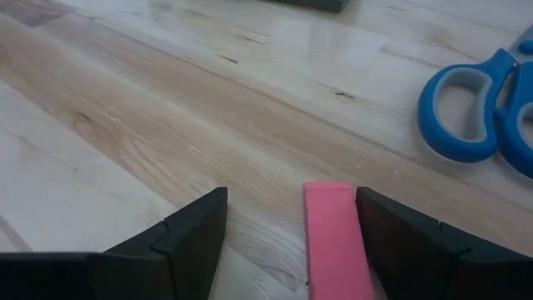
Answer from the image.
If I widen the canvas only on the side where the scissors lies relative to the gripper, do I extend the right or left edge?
Right.

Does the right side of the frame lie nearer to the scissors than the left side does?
Yes.

